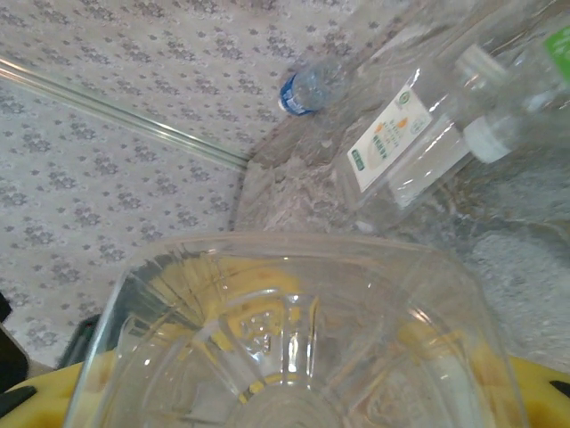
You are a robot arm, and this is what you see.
Query: Seen from the camera, which is farther off, the white-label bottle near (396, 134) or the spot at pixel (66, 361)?
Result: white-label bottle near (396, 134)
Query: Checking: how far is the spot at pixel (245, 186) from my camera right now, in cm? Digits only.
Result: 79.9
Query: Is the spot at pixel (382, 107) set back farther from the camera than the spot at pixel (6, 269)?
Result: nope
Query: The spot at pixel (460, 165) is how far from the white-label bottle near (396, 134), in cm? Digits only.
Result: 6.0
Query: How far away does the spot at pixel (423, 78) sit from the point where this was shot, in cm? Digits only.
Result: 29.3
Query: Please report the distance between the lens and the spot at pixel (460, 165). Answer in cm. Digits only.
Result: 29.5
Query: How far from the camera would you say the spot at pixel (444, 162) is, in cm? Digits only.
Result: 28.4
